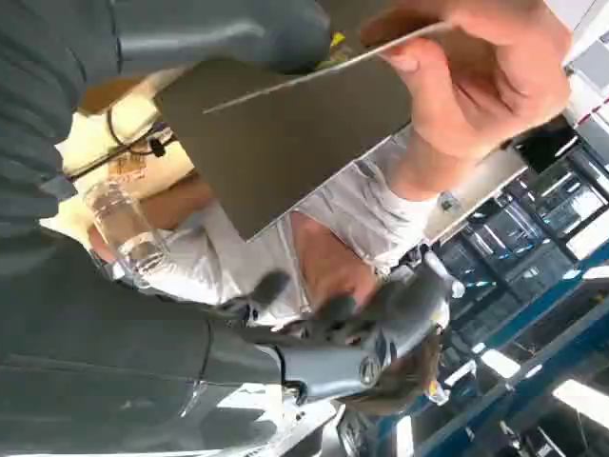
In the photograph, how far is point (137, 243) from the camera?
58.1cm

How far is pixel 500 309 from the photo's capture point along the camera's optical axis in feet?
17.30

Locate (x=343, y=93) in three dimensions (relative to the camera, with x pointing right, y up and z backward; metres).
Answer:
(0.041, 0.138, -0.420)

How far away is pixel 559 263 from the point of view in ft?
16.24

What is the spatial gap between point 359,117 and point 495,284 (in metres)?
5.58

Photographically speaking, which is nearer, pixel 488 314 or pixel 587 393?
pixel 587 393

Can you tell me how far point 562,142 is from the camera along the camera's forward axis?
8.901 feet

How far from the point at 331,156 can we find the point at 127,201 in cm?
35.1

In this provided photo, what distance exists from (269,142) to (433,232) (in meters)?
2.69

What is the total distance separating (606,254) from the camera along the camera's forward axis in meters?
4.52

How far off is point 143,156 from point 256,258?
0.22 metres

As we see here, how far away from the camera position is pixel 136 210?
0.61 m

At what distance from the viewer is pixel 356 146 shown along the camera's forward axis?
389 mm

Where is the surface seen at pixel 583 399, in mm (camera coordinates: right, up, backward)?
(1938, -1189, -2675)

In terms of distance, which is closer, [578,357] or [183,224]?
[183,224]

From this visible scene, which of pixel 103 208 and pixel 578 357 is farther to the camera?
pixel 578 357

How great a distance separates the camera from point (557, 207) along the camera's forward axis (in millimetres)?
4991

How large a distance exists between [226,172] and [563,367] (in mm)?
3854

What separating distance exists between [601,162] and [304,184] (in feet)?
18.90

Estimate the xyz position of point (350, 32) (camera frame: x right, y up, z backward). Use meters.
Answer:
(0.052, 0.216, -0.452)

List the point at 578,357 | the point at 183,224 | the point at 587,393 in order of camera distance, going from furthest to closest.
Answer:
the point at 578,357 → the point at 587,393 → the point at 183,224

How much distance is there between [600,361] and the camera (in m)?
3.31

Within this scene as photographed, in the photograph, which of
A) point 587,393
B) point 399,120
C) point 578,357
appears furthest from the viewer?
point 578,357
